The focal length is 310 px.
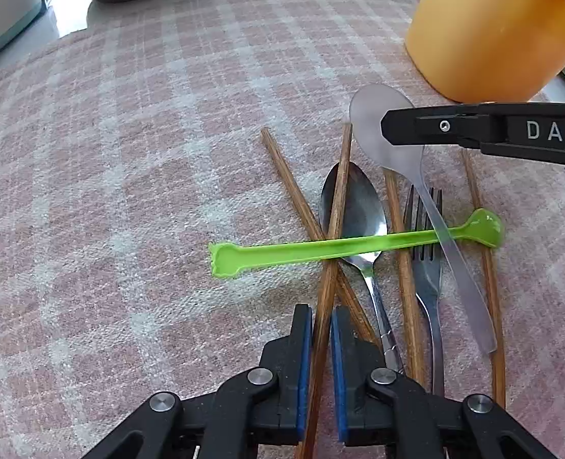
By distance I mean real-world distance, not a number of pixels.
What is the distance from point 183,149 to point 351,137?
0.096 m

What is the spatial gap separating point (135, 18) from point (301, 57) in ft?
0.522

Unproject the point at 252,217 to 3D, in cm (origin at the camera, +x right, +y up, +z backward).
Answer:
(-1.5, 0.6, -15.0)

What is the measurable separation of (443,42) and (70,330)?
0.290m

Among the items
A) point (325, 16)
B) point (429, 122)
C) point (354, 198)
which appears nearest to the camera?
point (429, 122)

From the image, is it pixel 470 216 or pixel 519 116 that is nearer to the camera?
pixel 519 116

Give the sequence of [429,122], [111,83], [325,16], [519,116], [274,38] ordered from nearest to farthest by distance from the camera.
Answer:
[519,116], [429,122], [111,83], [274,38], [325,16]

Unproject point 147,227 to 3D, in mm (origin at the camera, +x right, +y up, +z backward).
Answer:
(-65, 1, -141)

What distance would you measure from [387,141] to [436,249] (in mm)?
66

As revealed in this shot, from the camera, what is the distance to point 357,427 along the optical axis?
0.060 metres

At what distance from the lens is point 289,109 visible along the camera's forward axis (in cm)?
18.0

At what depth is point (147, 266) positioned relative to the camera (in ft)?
0.440

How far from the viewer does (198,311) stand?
5.11 inches

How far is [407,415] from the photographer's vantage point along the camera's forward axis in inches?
2.28

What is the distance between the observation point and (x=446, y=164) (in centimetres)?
18.1

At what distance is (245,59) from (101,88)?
10.3cm

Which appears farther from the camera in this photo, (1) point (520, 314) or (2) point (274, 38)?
(2) point (274, 38)

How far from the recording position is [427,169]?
17.6 centimetres

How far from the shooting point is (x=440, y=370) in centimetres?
12.7

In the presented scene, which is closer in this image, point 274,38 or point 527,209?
point 527,209

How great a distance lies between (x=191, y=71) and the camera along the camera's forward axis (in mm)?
186

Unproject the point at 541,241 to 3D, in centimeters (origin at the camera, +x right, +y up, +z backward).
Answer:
(18.3, -0.8, -16.8)

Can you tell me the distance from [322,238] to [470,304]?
0.090m
